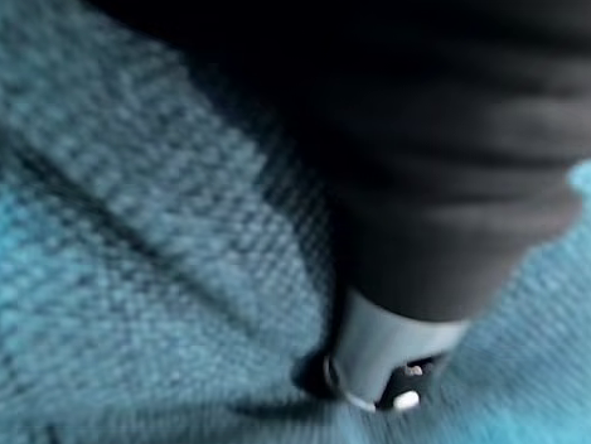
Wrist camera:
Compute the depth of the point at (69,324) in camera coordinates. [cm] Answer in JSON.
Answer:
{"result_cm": 7.8}
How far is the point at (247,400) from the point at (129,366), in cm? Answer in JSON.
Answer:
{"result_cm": 3.6}
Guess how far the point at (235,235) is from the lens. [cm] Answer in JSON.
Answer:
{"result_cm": 8.1}
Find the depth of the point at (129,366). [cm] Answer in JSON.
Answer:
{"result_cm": 8.5}
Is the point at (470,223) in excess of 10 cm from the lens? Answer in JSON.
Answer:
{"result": false}
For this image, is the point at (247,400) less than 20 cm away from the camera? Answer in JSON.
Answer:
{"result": true}
